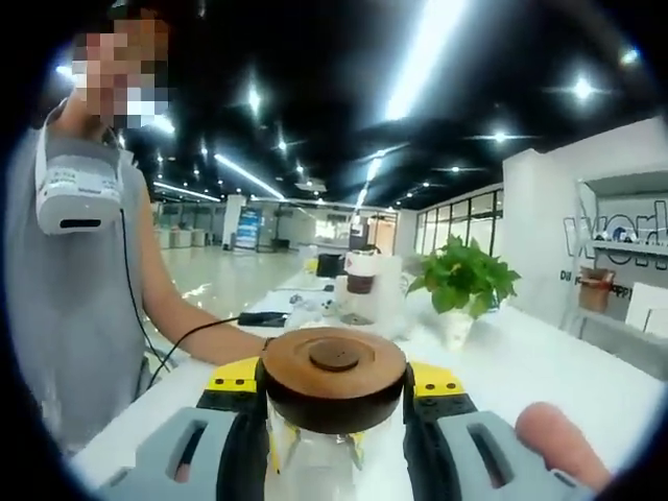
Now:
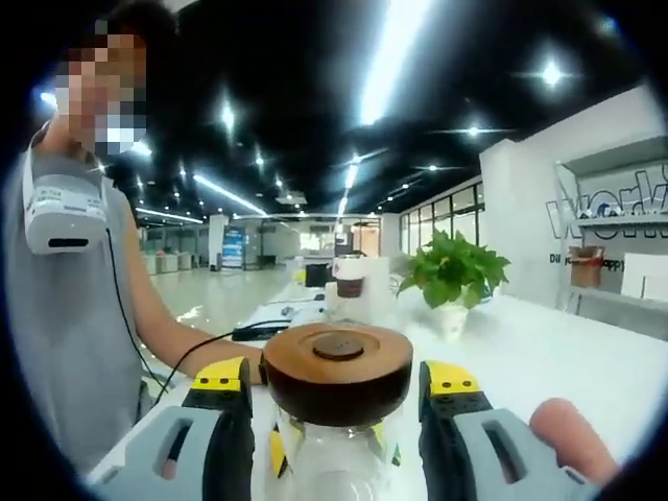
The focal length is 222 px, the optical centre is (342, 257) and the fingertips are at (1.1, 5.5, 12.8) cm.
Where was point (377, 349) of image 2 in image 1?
[371, 362]
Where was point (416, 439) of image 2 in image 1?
[401, 441]
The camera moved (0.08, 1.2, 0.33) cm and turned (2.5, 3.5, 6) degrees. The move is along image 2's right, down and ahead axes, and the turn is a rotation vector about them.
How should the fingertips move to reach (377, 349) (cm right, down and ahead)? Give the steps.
Match in image 1: (371, 362)
Lens distortion: too large to triangulate
Estimated depth ≈ 10.6 cm
Right of the camera ≈ 1.8 cm
Down from the camera ≈ 4.8 cm
Offset = (right, down, depth) - fingertips = (1.8, 4.8, 10.6) - (1.1, 5.5, 12.8) = (0.7, -0.7, -2.2) cm
Between the fingers? yes
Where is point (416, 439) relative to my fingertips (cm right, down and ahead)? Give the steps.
Match in image 1: (401, 441)
Lens distortion: too large to triangulate
Estimated depth ≈ 19.4 cm
Right of the camera ≈ 9.2 cm
Down from the camera ≈ 22.8 cm
Offset = (right, down, depth) - fingertips = (9.2, 22.8, 19.4) - (1.1, 5.5, 12.8) = (8.1, 17.3, 6.6) cm
Between the fingers? no
